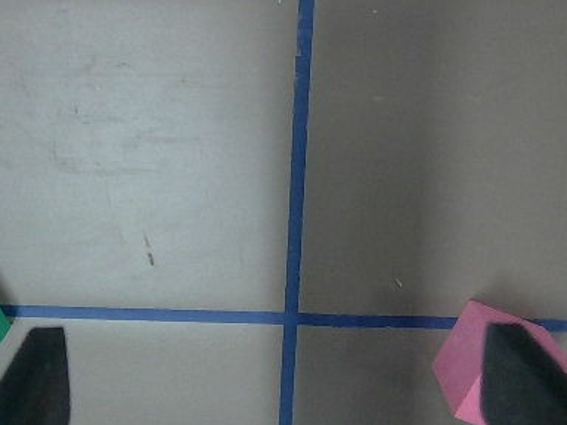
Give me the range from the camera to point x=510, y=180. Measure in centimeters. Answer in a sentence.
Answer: The distance between the lens and point x=510, y=180 is 48 centimeters.
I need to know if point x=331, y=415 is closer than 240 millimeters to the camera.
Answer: No
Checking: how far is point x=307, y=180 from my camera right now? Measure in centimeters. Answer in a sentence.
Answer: The z-distance from the camera to point x=307, y=180 is 47 centimeters.
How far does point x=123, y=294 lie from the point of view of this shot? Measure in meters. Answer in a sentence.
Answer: Along the camera's viewing axis, point x=123, y=294 is 0.50 meters out.
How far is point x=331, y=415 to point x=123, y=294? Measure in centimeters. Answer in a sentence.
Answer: From point x=331, y=415 to point x=123, y=294 it is 18 centimeters.
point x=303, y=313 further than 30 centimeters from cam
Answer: Yes
